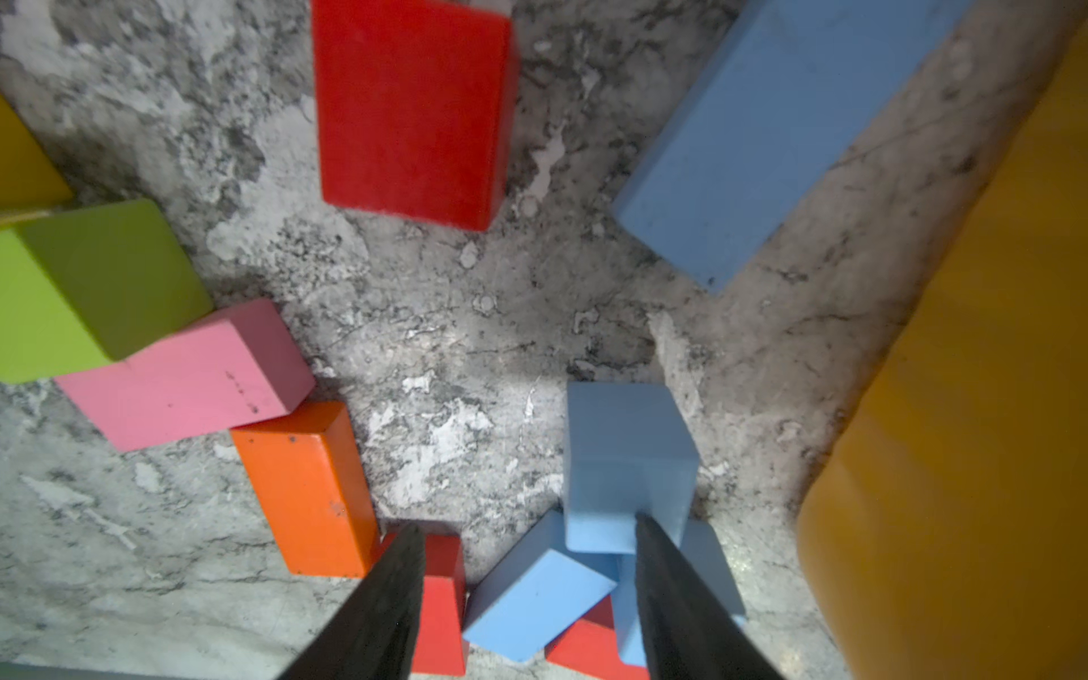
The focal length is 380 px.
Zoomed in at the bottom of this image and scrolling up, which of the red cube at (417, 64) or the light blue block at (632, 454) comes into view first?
the light blue block
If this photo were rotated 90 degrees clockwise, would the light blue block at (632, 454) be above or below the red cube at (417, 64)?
below
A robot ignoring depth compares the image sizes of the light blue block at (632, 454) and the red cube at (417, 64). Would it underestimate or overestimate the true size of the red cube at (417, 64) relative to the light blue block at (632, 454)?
overestimate
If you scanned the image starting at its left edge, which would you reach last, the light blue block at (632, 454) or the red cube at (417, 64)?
the light blue block
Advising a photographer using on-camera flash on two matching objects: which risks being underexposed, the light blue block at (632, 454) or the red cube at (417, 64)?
the light blue block
